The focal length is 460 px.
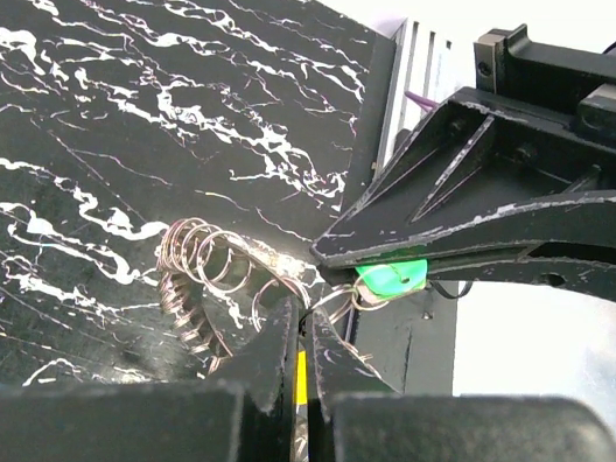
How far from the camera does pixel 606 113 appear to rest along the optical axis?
12.9cm

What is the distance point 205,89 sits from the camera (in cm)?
49.0

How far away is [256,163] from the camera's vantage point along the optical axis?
478mm

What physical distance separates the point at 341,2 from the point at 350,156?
25.7cm

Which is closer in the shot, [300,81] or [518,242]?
[518,242]

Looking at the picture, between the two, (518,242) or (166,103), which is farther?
(166,103)

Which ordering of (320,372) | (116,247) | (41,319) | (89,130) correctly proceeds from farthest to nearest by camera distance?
(89,130) → (116,247) → (41,319) → (320,372)

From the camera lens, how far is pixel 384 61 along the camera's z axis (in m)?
0.625

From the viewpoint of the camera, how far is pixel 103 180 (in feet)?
1.335

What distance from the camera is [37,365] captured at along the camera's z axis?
0.332 meters

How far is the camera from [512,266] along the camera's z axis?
153 millimetres

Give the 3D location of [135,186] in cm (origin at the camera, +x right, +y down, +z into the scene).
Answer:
(-15.7, -4.1, 41.7)

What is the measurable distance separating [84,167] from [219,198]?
0.122 meters

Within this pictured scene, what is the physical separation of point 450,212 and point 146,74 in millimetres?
407

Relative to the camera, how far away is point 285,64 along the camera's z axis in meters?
0.548

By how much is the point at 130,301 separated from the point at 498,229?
0.318 metres

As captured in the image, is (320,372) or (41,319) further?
(41,319)

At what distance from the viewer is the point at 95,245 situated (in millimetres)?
382

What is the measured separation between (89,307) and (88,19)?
297 mm

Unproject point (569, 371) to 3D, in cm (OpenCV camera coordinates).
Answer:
(31.9, 17.1, 54.0)

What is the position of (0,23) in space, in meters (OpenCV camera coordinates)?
(-0.285, -0.192, 0.427)

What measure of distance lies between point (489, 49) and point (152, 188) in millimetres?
335

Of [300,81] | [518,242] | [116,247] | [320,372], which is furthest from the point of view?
[300,81]
